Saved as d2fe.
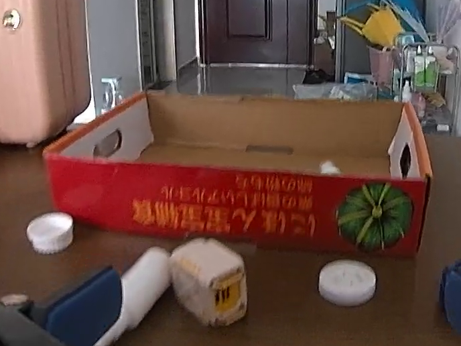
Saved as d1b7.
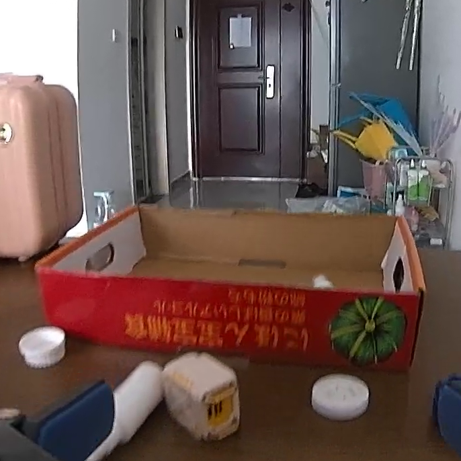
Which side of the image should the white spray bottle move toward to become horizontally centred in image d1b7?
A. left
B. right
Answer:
B
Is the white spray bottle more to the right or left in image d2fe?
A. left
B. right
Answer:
A
